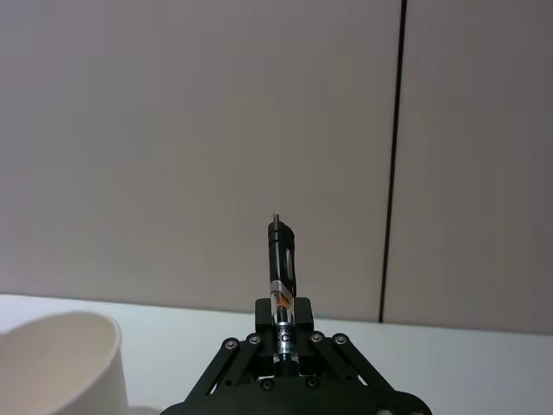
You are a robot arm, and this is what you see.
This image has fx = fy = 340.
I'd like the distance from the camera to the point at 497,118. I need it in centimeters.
The distance between the lens and the point at 497,118 is 27.0 cm.
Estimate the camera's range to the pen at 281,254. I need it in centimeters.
The camera sees the pen at 281,254 at a depth of 16.7 cm.
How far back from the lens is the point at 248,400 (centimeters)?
The z-distance from the camera to the point at 248,400 is 10.4 cm.
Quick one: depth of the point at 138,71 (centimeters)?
The point at 138,71 appears at a camera distance of 31.0 cm.
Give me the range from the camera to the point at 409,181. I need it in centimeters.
The point at 409,181 sits 30.5 cm from the camera.
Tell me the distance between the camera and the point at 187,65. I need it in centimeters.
The point at 187,65 appears at a camera distance of 30.0 cm.
